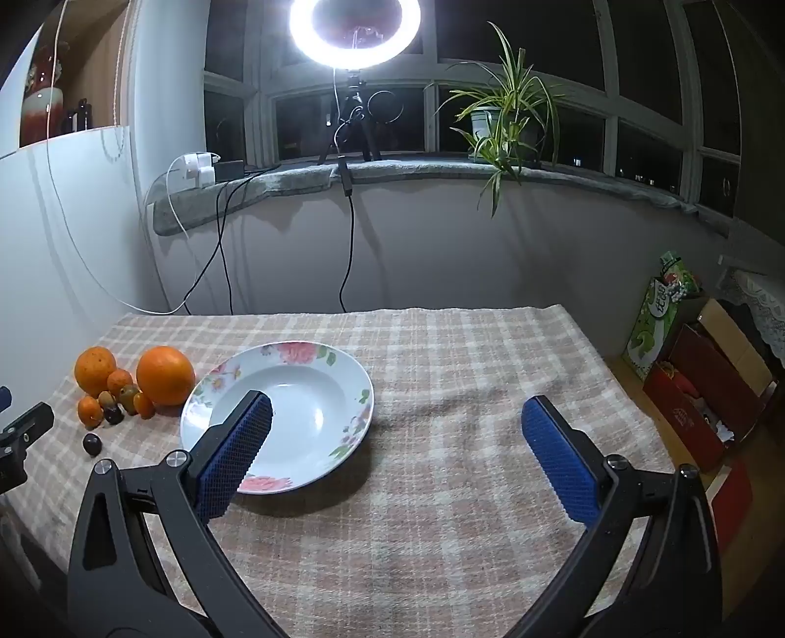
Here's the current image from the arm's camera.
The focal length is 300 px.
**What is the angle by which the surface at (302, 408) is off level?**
3 deg

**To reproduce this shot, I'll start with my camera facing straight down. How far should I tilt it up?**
59 deg

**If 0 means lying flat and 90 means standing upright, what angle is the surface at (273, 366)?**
34 deg

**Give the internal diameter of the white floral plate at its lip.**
16.4 cm

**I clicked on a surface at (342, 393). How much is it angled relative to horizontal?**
30 deg

